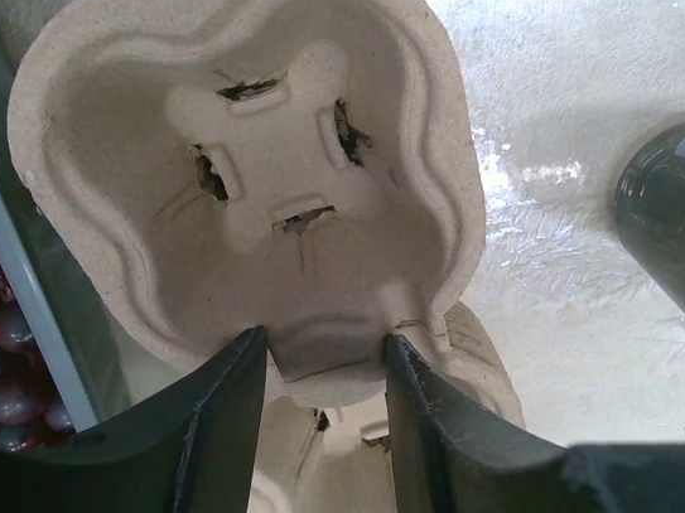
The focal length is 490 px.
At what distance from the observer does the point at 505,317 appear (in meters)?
0.240

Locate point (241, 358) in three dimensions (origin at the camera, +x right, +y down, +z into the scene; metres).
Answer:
(-0.023, 0.023, 0.113)

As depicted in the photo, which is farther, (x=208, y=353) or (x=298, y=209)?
(x=298, y=209)

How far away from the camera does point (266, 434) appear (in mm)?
182

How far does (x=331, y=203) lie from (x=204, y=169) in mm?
43

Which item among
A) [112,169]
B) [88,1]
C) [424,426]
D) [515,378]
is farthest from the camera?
[515,378]

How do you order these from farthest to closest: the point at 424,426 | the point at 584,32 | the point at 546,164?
1. the point at 546,164
2. the point at 584,32
3. the point at 424,426

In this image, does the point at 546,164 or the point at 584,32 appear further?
the point at 546,164

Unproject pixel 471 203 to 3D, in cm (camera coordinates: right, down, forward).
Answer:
(3.4, -1.4, 12.8)

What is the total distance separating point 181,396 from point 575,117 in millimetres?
184

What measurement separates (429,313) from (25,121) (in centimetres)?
11.1

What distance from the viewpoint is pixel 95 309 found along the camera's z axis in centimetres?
19.8

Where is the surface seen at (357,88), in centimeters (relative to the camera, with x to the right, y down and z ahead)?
(0.4, -4.9, 14.5)

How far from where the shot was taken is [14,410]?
0.580 feet

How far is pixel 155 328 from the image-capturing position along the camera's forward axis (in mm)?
140

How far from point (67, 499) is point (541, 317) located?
0.231 meters

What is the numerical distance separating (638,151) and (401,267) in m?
0.126

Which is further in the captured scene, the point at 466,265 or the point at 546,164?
the point at 546,164

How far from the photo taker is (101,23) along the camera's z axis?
105 mm

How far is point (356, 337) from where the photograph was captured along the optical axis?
0.145 meters

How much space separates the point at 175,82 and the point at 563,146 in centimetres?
15.3

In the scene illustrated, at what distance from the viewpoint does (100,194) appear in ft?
0.411

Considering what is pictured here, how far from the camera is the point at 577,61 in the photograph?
187 mm
